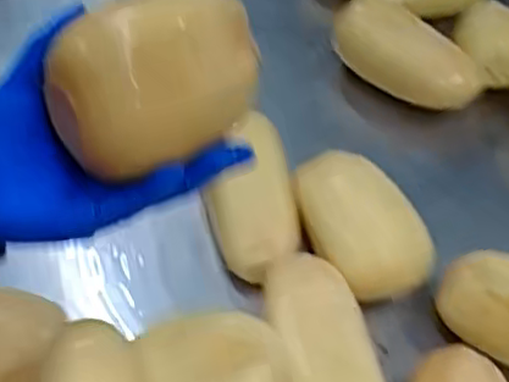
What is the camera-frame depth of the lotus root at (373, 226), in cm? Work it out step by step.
Edge pixels: (309, 159), (413, 290)
Actual size across the view ≈ 12.9 cm
Apparent size = √((413 - 309)² + (290 - 159)²) = 167 px
Focal length ≈ 720 px
Depth = focal length × actual size / apparent size = 720 × 12.9 / 167 = 55.6 cm
